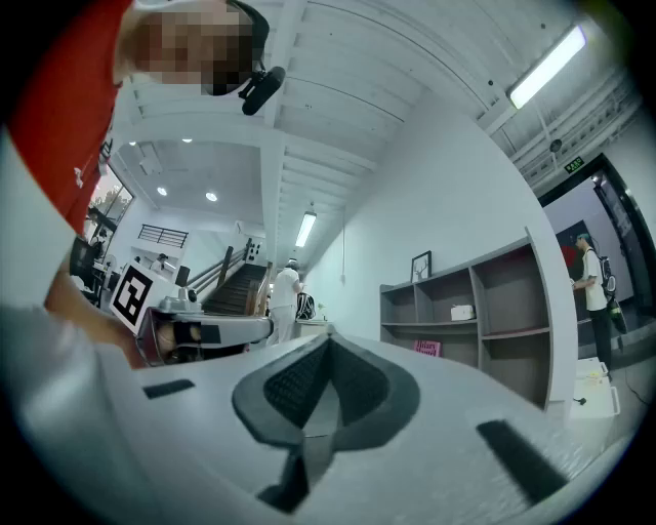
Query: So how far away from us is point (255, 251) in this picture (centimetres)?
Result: 541.7 centimetres
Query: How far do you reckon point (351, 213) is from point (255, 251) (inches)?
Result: 174.9 inches
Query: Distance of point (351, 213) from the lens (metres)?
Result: 2.255 metres
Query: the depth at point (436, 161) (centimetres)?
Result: 83.2 centimetres
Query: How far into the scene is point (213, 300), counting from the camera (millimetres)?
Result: 3842 millimetres
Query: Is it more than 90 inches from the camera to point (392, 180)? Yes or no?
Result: no
